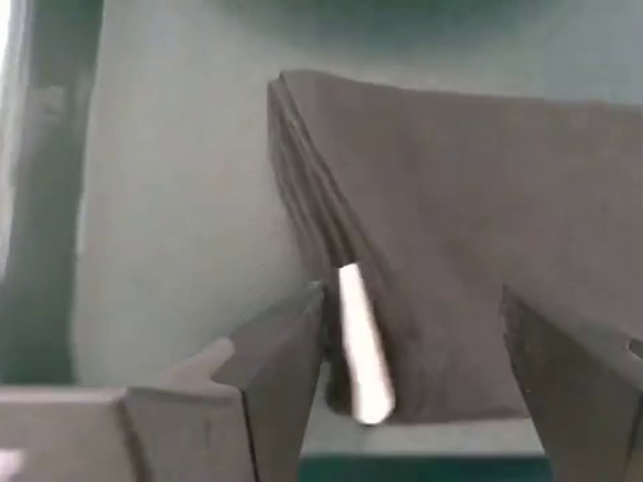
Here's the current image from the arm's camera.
In the gripper frame, what is the left/right and up/down move toward the cloth at 616,208?
A. right: 85 millimetres, then up: 8 millimetres
B. left: 85 millimetres, then up: 8 millimetres
Answer: A
Ignoring left-right and up-down, how far ahead of the fingers along the gripper's pointing direction is the cloth at 616,208?
A. 34 millimetres
B. 68 millimetres
Answer: B
